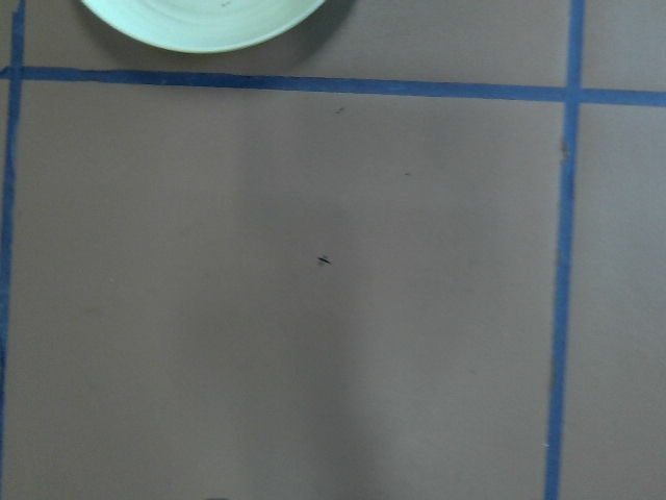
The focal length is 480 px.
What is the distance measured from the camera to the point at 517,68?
335 mm

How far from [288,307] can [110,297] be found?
0.132 meters

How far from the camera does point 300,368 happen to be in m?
0.347

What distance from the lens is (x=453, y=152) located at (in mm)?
338

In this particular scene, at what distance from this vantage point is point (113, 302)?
0.355m

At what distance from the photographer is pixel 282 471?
0.348 meters

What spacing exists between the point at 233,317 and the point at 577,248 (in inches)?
9.73

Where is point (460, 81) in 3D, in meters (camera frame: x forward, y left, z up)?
(0.338, -0.089, 0.117)

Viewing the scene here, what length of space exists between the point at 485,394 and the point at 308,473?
13.9 centimetres

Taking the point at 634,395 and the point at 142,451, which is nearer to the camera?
the point at 634,395

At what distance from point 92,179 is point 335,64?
19.7 centimetres

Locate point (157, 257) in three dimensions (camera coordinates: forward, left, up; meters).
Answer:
(0.353, 0.129, -0.007)

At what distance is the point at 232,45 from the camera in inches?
12.37

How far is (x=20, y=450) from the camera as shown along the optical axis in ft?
1.181

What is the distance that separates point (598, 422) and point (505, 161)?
0.631ft

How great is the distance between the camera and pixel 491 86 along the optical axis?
0.336 metres

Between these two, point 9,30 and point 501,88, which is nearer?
point 501,88

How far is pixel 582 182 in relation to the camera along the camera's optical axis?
0.333 meters

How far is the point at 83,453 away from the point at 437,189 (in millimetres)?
324

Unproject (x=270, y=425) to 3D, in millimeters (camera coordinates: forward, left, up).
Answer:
(348, 46, -128)
